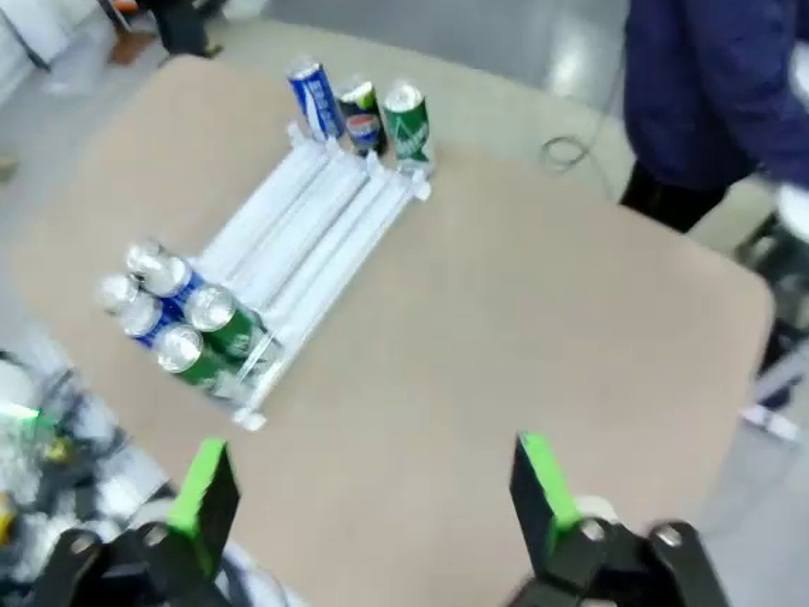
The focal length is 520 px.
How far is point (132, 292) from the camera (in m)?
0.552
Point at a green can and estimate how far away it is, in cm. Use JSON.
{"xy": [229, 325], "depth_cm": 49.1}
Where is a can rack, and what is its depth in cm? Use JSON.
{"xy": [294, 244], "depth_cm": 67.5}
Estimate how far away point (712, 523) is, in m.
1.110
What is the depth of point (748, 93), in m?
0.464
